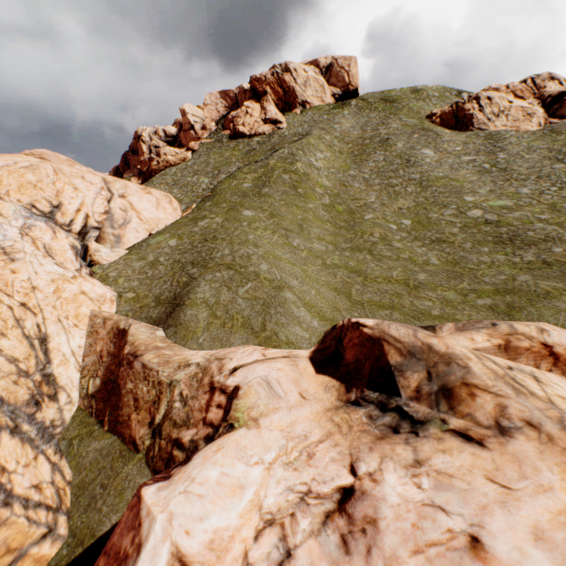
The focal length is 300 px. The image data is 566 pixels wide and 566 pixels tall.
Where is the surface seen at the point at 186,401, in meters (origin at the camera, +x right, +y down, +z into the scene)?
(-3.91, 4.78, 12.27)

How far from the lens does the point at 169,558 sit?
6.22 m

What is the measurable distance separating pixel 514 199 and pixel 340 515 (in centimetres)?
3093

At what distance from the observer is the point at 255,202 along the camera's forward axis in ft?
97.2

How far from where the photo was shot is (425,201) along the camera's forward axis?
1212 inches

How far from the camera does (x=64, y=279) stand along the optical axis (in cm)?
1724

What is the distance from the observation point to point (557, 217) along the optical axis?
77.5 ft

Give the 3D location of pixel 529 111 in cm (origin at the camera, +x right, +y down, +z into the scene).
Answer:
(3619, -2517, 4527)

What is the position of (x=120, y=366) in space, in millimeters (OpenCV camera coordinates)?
(-7580, 3882, 14115)

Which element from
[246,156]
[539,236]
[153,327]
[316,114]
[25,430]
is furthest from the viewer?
[316,114]

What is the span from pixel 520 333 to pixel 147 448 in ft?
50.6

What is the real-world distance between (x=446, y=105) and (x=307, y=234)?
5856 cm

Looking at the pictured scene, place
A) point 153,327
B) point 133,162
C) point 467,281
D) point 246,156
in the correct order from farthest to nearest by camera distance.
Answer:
point 133,162 > point 246,156 > point 467,281 > point 153,327

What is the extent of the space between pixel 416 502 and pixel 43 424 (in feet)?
43.8

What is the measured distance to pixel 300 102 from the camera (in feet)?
225

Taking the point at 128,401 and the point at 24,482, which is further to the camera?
the point at 128,401

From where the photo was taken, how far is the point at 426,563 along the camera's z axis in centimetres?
586

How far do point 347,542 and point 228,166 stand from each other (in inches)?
2235

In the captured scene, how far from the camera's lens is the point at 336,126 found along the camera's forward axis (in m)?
56.9

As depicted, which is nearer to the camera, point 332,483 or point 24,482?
point 332,483

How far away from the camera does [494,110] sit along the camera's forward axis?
157ft

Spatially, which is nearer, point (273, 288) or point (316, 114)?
point (273, 288)

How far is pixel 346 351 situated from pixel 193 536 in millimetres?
8602
